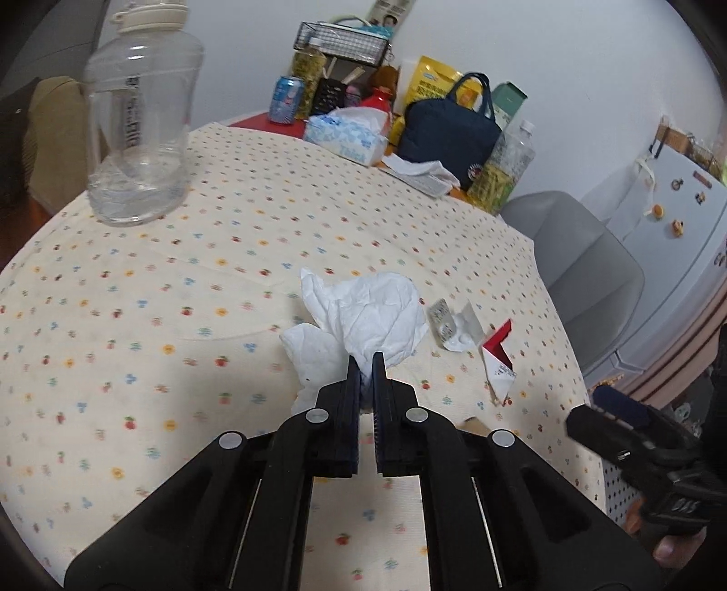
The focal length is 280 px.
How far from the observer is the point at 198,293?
0.177m

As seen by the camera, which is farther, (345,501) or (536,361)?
(536,361)

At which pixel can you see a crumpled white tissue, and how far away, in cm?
(364, 318), 12.9 cm

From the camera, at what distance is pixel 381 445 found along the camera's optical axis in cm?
6.9

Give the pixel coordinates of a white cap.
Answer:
(154, 17)

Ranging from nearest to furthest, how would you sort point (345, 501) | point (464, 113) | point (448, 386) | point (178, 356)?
point (345, 501) → point (178, 356) → point (448, 386) → point (464, 113)

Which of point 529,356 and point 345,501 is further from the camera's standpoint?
point 529,356

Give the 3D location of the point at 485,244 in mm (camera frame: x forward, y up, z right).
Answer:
(415, 74, 196)

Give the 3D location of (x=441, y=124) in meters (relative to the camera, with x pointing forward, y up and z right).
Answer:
(0.515, 0.363, 0.172)

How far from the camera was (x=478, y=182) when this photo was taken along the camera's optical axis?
21.21 inches

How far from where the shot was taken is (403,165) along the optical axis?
544 mm

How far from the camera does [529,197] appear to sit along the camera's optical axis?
0.646 metres

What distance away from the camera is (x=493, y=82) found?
655 millimetres

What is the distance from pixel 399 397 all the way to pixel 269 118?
643 mm

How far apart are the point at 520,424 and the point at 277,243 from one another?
0.890ft

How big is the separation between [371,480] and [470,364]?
133 mm

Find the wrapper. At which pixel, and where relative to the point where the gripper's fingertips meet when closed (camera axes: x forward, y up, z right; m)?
[499,364], offset (0.094, -0.031, 0.123)

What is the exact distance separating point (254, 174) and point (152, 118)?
6.95 inches

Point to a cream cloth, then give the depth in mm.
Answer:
[182, 273], 183 mm

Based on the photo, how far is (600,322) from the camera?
0.459 m

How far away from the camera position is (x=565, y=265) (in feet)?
1.954
